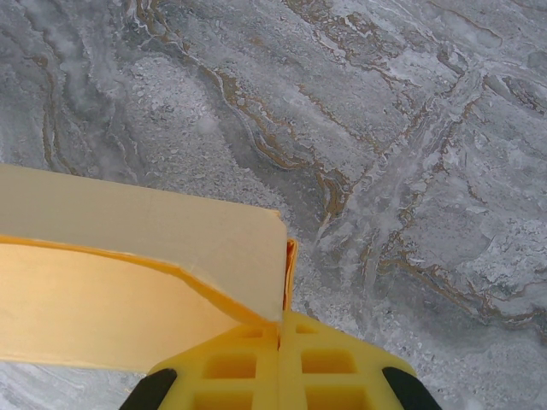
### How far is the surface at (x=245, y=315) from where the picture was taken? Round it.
about 8 cm

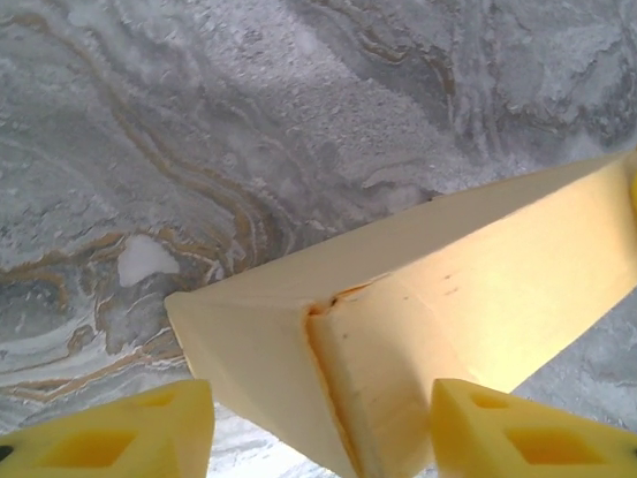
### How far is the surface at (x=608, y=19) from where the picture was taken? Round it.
about 39 cm

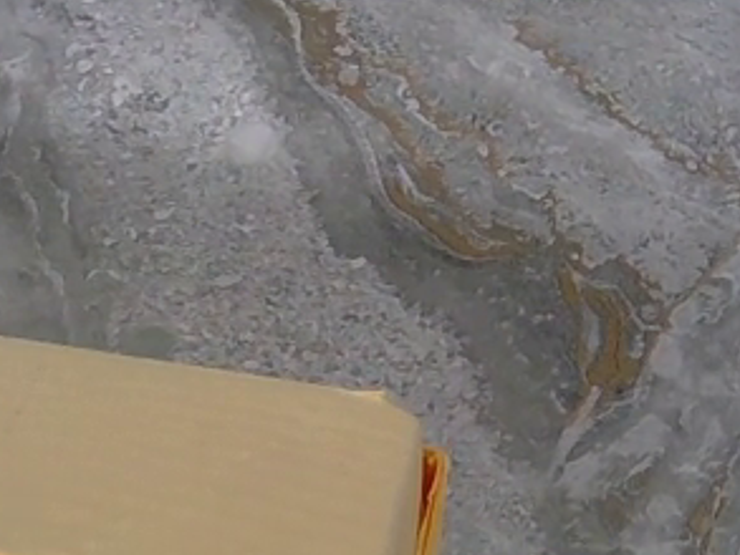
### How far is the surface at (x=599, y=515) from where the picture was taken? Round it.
about 20 cm

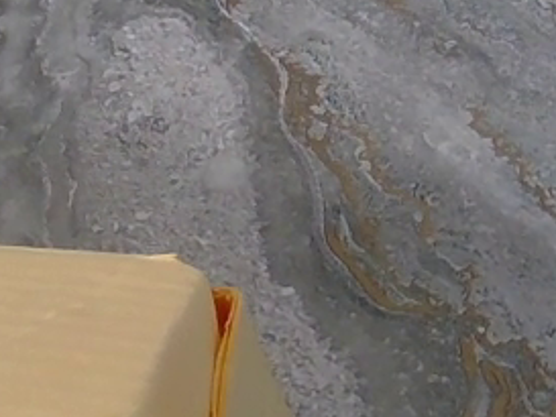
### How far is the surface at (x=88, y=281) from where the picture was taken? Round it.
about 10 cm

